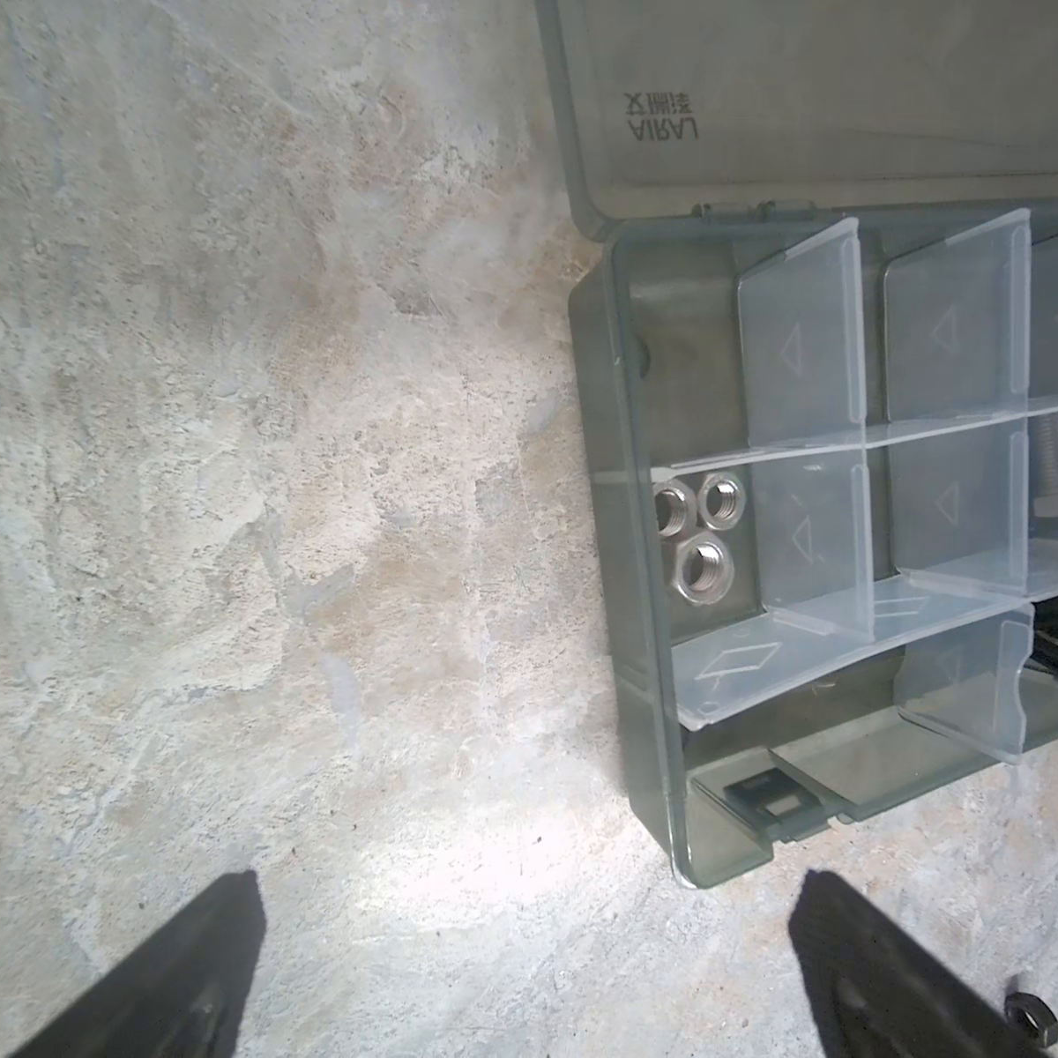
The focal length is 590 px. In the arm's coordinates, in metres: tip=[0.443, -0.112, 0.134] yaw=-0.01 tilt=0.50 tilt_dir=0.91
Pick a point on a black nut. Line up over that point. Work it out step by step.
Black nut: at (1031, 1016)
Where the gripper would land: (414, 685)
Gap right in the image ≈ 0.335 m
Gap up in the image ≈ -0.203 m
Image right, in the arm's axes = (cos(yaw), sin(yaw)) = (cos(-0.01), sin(-0.01)) = (1.000, -0.010)
Image up, in the arm's axes = (-sin(yaw), cos(yaw)) = (0.010, 1.000)
Move = gap right * image right + gap up * image up = 0.335 * (1.000, -0.010) + (-0.203) * (0.010, 1.000) = (0.333, -0.206) m
Goal = tip + move = (0.443, -0.112) + (0.333, -0.206) = (0.776, -0.318) m
Distance to move = sqrt(0.333^2 + (-0.206)^2) = 0.392 m
Lined up already (within 0.02 m)? 0.392 >= 0.02, so no
